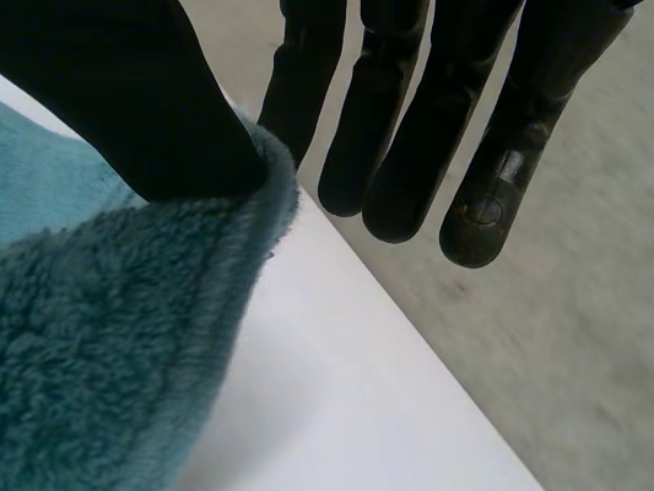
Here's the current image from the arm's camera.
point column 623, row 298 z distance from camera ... 51.3 cm
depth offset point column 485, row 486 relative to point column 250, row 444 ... 13.7 cm
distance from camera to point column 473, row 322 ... 58.2 cm
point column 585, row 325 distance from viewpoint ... 53.0 cm
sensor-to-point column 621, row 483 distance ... 52.1 cm
